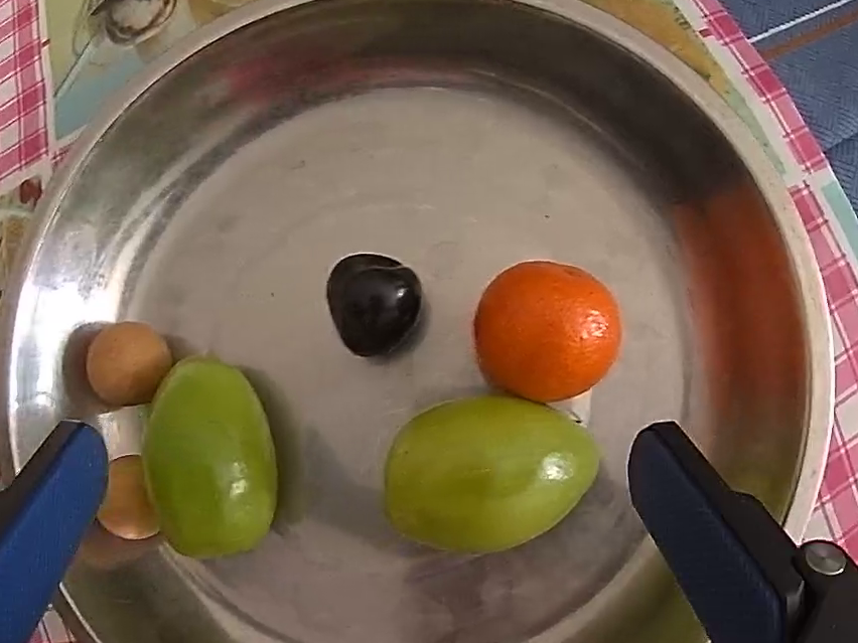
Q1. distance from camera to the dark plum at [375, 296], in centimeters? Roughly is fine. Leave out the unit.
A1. 16

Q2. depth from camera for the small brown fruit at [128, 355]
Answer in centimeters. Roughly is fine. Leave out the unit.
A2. 17

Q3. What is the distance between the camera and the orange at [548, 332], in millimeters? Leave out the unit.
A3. 138

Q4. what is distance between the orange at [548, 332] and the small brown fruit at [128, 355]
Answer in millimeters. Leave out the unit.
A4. 117

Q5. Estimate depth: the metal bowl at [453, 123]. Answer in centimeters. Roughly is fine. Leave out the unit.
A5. 19

